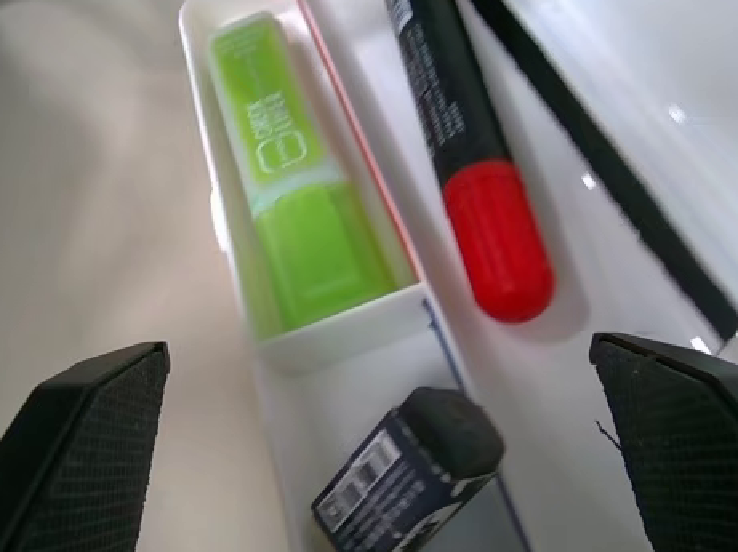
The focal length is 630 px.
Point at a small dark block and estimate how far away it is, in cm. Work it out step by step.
Position in the image: (407, 482)
Endpoints: (335, 549), (479, 408)
Apparent size = √((479 − 335)² + (549 − 408)²) = 202 px
True size ≈ 3.3 cm
Distance from the camera = focal length × true size ÷ apparent size = 630 × 3.3 ÷ 202 = 10.3 cm
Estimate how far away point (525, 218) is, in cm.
12.3
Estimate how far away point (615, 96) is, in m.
0.126
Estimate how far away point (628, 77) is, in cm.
12.7
